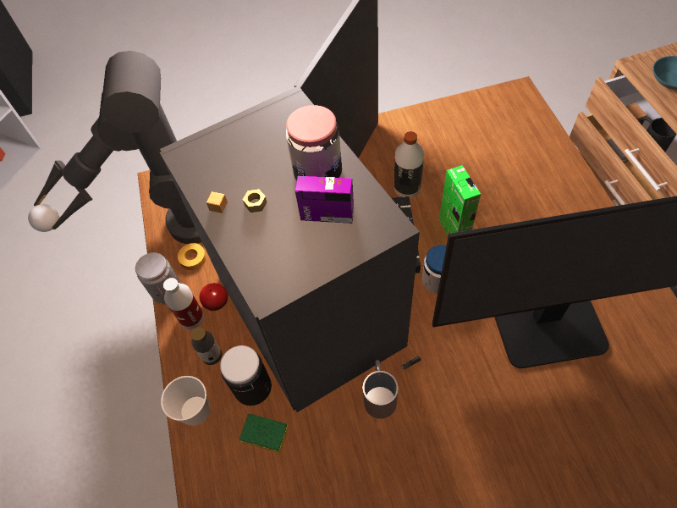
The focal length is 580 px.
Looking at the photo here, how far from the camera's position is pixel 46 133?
2560mm

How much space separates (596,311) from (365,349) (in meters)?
0.548

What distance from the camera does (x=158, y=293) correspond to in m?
1.326

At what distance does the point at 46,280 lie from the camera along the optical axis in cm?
216.0

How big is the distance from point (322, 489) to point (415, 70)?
6.577 feet

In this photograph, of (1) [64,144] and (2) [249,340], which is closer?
(2) [249,340]

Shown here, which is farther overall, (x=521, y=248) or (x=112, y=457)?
(x=112, y=457)

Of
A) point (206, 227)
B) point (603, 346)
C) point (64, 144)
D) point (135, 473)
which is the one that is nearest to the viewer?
point (206, 227)

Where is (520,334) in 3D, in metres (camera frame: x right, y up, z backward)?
(0.398, -0.177, -1.278)

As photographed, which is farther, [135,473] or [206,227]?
[135,473]

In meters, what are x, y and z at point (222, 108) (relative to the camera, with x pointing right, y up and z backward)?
(-0.510, 0.641, -2.576)

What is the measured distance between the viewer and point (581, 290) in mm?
1151

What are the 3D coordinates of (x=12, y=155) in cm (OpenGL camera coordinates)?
(-139.1, 42.0, -248.8)

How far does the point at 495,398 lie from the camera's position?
121.8cm

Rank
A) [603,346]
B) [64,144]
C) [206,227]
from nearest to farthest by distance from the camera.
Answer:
[206,227] < [603,346] < [64,144]

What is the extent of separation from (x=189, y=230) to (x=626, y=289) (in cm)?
99.7

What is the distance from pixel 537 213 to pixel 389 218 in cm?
67.9

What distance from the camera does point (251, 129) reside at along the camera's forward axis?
1037mm

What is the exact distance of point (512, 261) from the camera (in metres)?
1.001

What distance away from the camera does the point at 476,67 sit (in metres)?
2.621

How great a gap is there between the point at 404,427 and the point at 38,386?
4.464 ft

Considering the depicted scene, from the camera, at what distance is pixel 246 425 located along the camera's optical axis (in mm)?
1192

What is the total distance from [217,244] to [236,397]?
1.430ft
